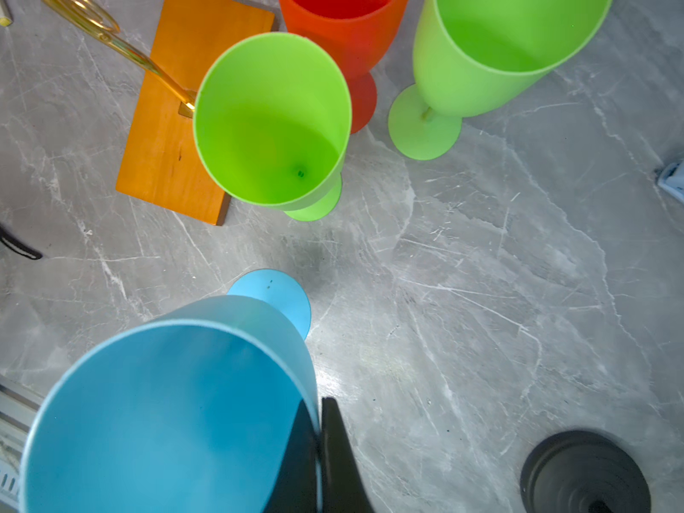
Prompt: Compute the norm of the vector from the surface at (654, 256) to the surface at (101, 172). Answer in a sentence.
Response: The direct distance between the surface at (654, 256) and the surface at (101, 172) works out to 59 centimeters.

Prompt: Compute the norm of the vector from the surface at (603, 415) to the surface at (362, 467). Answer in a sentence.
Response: The direct distance between the surface at (603, 415) and the surface at (362, 467) works out to 25 centimeters.

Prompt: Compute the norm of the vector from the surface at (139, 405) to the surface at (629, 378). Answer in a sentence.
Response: The direct distance between the surface at (139, 405) and the surface at (629, 378) works out to 43 centimeters.

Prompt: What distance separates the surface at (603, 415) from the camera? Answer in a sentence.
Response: Relative to the camera, the surface at (603, 415) sits at a depth of 32 centimeters.

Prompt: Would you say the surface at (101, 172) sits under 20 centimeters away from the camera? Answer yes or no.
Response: no

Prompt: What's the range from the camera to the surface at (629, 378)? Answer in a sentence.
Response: Looking through the camera, the surface at (629, 378) is about 32 centimeters away.

